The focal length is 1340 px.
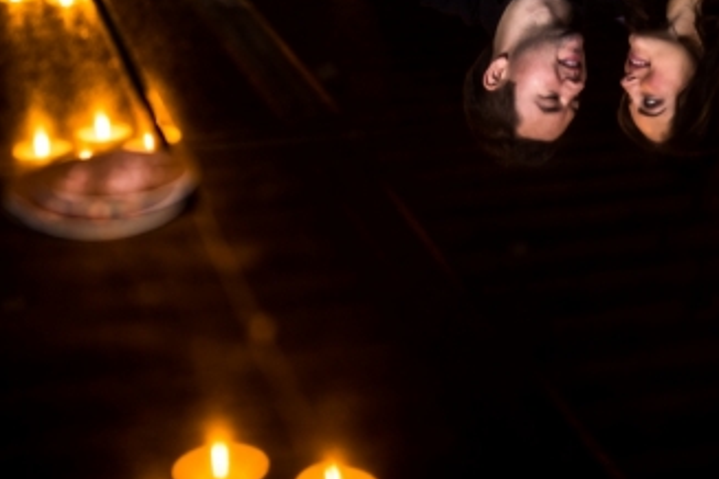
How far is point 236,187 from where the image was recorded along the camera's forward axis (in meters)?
0.87

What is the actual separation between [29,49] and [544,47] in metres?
0.45

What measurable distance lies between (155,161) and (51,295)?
20 cm

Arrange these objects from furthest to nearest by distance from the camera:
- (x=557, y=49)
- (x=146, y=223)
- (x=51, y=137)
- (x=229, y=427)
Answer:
(x=557, y=49), (x=51, y=137), (x=146, y=223), (x=229, y=427)

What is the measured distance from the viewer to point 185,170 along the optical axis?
891 millimetres

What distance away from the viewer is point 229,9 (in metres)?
1.31

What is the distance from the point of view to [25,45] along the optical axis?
3.84 feet

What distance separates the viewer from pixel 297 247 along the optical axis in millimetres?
781

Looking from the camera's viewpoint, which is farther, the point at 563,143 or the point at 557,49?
the point at 557,49

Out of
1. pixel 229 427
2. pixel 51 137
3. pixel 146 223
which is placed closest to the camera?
pixel 229 427

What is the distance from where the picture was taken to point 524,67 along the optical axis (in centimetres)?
113

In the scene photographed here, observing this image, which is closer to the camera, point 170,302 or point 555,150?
point 170,302

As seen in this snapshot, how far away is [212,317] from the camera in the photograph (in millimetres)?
702

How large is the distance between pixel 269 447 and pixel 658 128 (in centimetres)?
49

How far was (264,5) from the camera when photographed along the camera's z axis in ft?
4.37

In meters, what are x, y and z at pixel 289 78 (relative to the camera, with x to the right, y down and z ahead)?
(-0.06, -0.13, 1.10)

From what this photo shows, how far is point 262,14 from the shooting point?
4.26 ft

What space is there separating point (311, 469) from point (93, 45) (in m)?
0.67

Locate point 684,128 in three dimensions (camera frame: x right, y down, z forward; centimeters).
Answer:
(24, -8, 98)

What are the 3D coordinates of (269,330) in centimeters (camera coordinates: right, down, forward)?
(-5, 5, 69)

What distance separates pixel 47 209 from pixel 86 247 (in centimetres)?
6

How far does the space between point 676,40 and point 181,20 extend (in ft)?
1.51

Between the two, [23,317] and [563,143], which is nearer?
[23,317]
